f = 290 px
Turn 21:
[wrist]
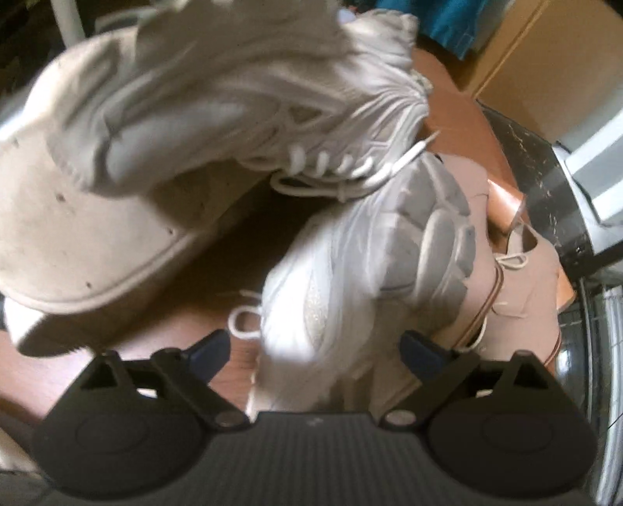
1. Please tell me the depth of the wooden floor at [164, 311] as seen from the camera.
188 mm.
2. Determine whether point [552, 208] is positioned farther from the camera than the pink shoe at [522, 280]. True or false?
True.
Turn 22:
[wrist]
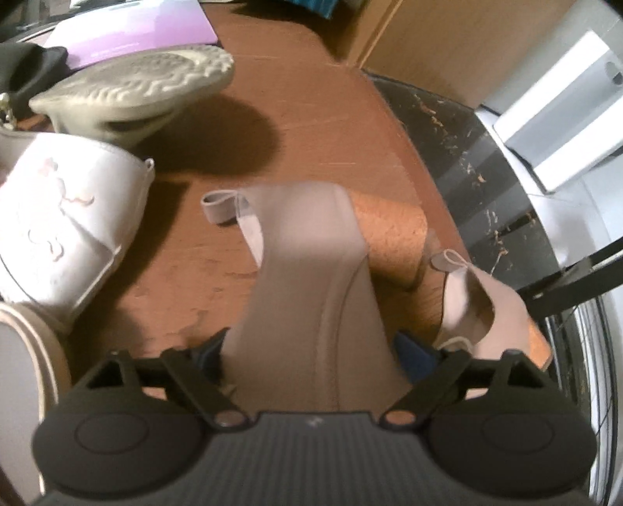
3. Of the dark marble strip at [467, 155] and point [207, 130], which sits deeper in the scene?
The dark marble strip at [467, 155].
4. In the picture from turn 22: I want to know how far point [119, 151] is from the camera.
118 mm.
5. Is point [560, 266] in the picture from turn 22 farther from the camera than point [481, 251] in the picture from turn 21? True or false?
True.
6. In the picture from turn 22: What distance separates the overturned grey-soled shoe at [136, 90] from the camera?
89 mm.
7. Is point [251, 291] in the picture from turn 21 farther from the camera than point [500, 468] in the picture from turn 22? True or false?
True.
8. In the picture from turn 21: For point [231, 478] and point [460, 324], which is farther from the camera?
Point [460, 324].
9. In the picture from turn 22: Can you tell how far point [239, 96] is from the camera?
234 mm.
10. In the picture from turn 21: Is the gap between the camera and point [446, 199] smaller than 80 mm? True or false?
False.
